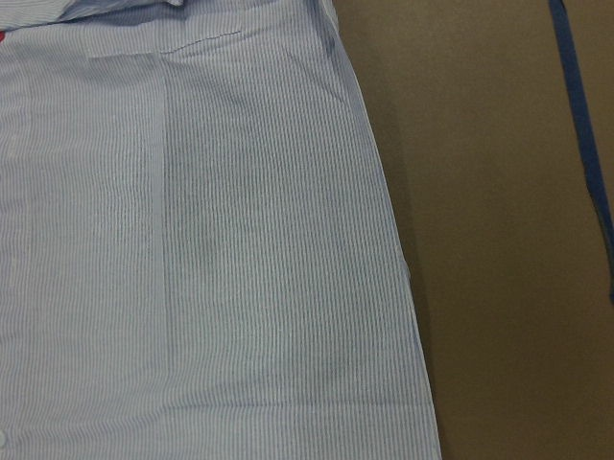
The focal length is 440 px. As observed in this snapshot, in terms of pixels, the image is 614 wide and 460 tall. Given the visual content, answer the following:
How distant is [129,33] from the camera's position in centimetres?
32.3

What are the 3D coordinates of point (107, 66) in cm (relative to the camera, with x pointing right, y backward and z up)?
(-14.6, -32.4, 11.9)

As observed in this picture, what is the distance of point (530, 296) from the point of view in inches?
10.16

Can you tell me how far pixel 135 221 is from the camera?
0.987ft

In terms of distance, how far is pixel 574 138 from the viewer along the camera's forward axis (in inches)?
10.68

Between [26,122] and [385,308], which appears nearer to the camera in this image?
[385,308]

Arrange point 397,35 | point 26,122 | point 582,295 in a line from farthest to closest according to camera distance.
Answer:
point 26,122
point 397,35
point 582,295

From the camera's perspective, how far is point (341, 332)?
0.267 meters

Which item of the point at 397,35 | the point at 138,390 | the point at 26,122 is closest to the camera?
the point at 138,390

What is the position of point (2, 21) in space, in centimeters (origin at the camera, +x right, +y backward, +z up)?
(-23.7, -34.0, 16.0)

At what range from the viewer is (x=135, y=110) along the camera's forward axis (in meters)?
0.316

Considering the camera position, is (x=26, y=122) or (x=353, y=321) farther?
(x=26, y=122)

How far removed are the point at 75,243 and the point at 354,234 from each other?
0.191 meters

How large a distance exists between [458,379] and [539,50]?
213 millimetres

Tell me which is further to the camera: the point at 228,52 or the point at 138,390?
the point at 228,52

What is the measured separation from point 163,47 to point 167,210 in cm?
12.1

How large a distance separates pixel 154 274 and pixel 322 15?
207 mm

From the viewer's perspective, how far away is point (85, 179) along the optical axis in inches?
12.29

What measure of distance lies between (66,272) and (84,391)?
0.261ft

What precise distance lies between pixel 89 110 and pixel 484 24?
282 millimetres

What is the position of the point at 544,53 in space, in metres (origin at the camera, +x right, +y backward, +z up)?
(0.151, -0.284, 0.113)

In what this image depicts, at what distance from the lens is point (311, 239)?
0.922 feet

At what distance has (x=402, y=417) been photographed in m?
0.253
